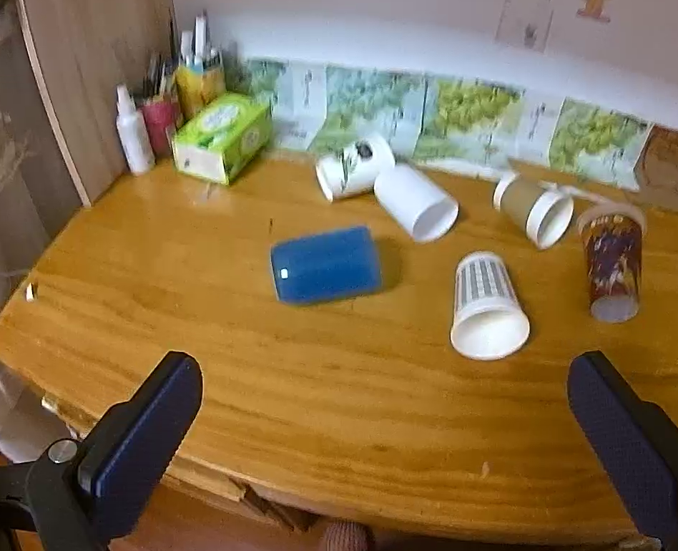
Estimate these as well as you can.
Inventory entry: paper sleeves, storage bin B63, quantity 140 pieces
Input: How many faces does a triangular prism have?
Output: Five faces
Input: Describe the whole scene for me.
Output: A wooden desk stands against a pale wall, with several items lying or standing on it. Pictures of green and bluish foliage line the back edge, and pens and a bright green box sit in the far left corner. Two dark jaws reach in from the lower sides of the view.
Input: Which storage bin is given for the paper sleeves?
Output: The paper sleeves are in storage bin B63.
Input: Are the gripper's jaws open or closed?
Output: The gripper is open, with its two jaws wide apart.
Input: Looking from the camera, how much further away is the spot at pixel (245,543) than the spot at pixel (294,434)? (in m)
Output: It's 0.547 meters farther away.
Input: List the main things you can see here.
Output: Cups, a green box, a white bottle, pens, leafy pictures, a wooden desk, gripper jaws
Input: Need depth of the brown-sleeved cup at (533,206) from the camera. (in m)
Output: Estimated at 0.454 meters.
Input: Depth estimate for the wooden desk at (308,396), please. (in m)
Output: The depth is 0.377 meters.
